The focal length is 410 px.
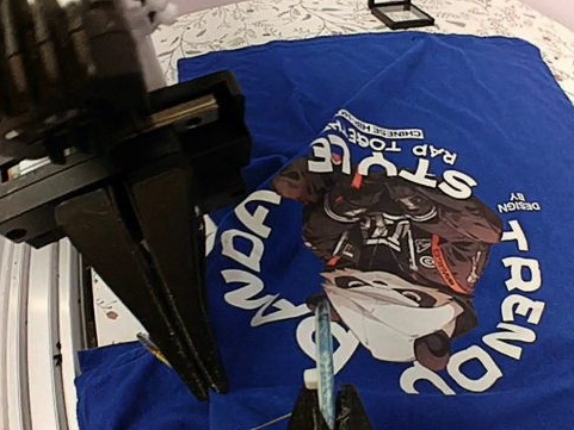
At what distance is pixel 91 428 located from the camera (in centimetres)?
18.8

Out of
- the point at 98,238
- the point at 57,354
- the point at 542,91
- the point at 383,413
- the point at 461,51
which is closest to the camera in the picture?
the point at 98,238

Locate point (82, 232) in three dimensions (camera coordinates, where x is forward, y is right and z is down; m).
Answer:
(0.115, -0.063, 0.006)

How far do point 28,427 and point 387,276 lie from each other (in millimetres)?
255

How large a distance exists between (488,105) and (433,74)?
0.075 meters

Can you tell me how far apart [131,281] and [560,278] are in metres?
0.262

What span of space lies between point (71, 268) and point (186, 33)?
1.283 feet

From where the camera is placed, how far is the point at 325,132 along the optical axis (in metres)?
0.345

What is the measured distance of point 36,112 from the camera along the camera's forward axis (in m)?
0.055

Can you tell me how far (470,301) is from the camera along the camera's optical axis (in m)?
0.234

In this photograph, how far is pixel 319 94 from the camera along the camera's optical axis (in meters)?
0.391

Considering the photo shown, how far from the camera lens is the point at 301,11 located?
55.1cm

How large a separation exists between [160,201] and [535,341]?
0.224 metres

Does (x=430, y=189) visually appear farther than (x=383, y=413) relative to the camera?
Yes

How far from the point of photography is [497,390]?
0.195m

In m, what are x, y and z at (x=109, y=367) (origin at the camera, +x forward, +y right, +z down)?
(0.217, -0.107, 0.091)

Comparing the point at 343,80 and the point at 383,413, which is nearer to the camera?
the point at 383,413

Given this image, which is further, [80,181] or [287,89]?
[287,89]

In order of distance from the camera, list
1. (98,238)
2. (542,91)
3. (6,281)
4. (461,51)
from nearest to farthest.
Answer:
(98,238) → (6,281) → (542,91) → (461,51)

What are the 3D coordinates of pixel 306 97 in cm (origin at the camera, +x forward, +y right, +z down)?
(38.8, 1.8, -11.6)

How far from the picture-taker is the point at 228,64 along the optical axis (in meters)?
0.453

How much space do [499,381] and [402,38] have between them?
0.414 meters

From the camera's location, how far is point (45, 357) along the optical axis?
0.763ft
